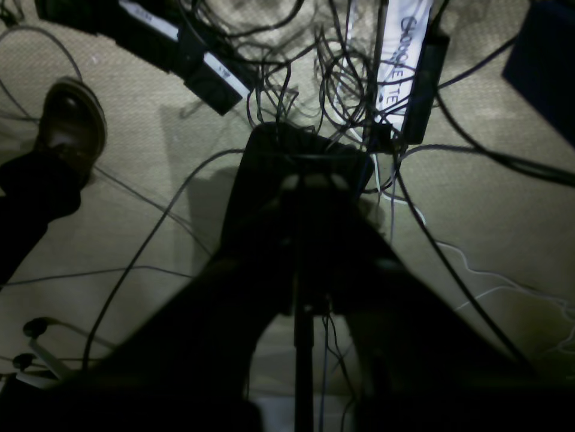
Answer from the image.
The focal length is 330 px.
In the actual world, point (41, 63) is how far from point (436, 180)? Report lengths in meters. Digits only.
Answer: 0.822
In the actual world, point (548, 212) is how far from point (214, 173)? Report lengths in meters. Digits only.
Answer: 0.827
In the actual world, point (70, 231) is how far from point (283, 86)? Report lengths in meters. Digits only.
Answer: 0.705
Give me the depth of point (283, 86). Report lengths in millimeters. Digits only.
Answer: 607
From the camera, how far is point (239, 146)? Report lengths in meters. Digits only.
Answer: 0.707
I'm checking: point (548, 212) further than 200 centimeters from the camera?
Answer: No.
